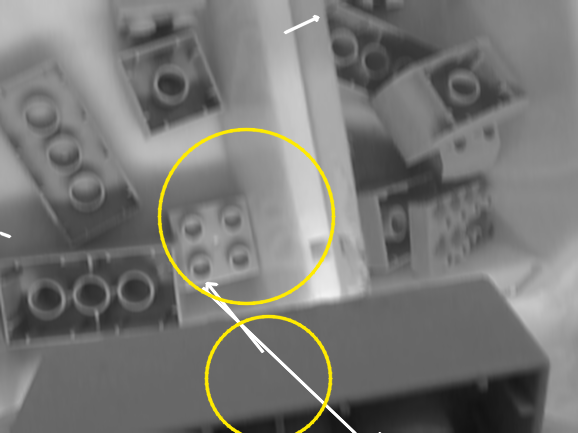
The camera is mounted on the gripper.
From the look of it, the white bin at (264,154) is 7.8 inches from the camera.
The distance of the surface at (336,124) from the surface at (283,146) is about 0.7 inches.
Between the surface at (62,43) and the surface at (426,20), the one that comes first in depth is the surface at (62,43).
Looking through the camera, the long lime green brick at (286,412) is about 2.5 inches away.
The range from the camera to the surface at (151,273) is 8.2 inches.
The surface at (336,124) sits 7.1 inches from the camera.
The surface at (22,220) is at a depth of 8.7 inches.
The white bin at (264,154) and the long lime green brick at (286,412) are 5.5 inches apart.
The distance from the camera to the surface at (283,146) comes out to 7.0 inches.
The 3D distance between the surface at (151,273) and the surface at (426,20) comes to 6.9 inches.
